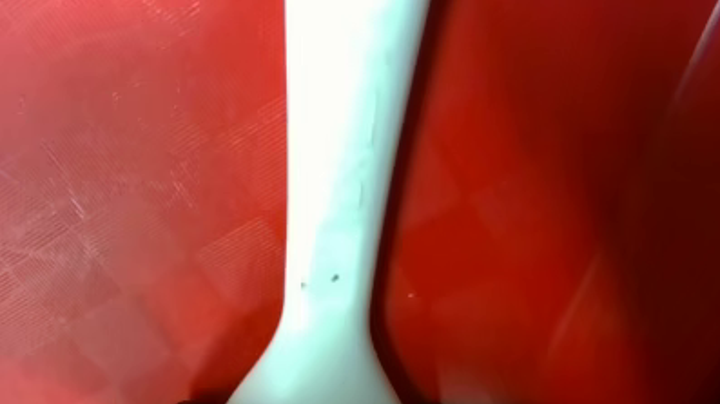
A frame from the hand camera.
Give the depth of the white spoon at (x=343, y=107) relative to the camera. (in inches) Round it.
3 in from the camera.

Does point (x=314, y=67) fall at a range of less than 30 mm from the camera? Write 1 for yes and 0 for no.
0

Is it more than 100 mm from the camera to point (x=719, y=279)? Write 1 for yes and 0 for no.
0

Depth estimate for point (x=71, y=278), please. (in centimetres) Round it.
About 8 cm.

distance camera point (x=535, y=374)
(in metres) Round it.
0.09 m or so.

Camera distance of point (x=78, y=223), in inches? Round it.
Around 3 in.

